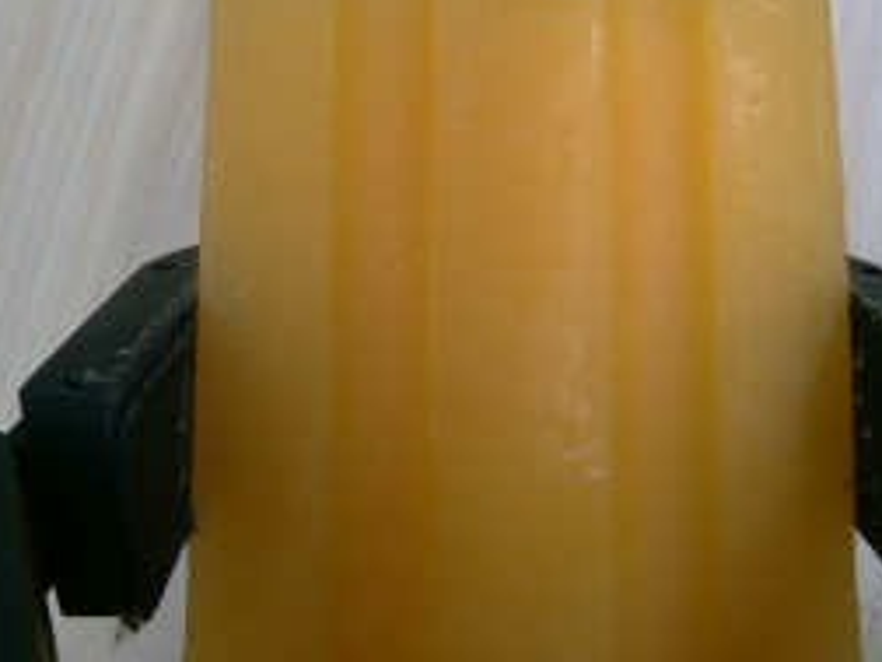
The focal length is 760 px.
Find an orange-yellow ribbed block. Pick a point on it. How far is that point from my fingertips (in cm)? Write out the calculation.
Where the fingertips would meet: pixel (502, 292), depth ≈ 11.4 cm
Orange-yellow ribbed block: pixel (523, 397), depth ≈ 7.3 cm
Ahead = object depth - fingertip depth = 7.3 - 11.4 = -4.1 cm
Right of the fingertips ≈ -0.1 cm
Down from the fingertips ≈ 0.8 cm
Distance = √(ahead² + right² + down²) = √((-4.1)² + (-0.1)² + 0.8²) = 4.2 cm
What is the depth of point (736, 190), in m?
0.076
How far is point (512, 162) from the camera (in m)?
0.075
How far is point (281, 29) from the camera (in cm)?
7.9
